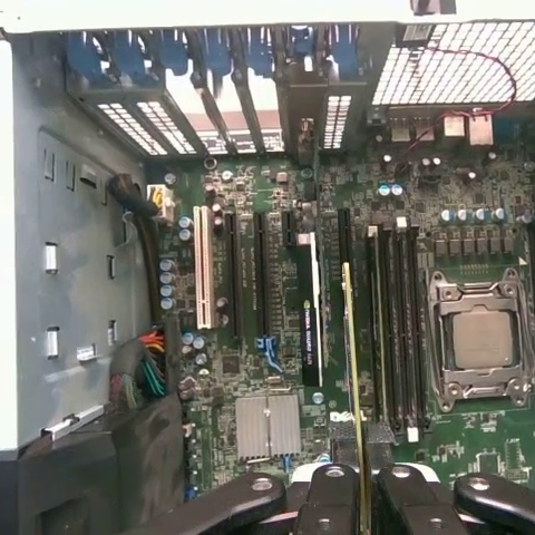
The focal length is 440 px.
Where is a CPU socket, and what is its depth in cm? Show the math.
Position in the image: (480, 331)
Endpoints: (479, 283), (483, 396)
Size in the image = √((483 - 479)² + (396 - 283)²) = 113 px
Actual size ≈ 8.3 cm
Distance = focal length · actual size / size in the image = 440 · 8.3 / 113 = 32.3 cm
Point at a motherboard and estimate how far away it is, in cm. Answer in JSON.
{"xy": [391, 292], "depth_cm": 32.3}
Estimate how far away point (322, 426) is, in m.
0.318
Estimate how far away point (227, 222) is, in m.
0.314
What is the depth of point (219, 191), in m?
0.324
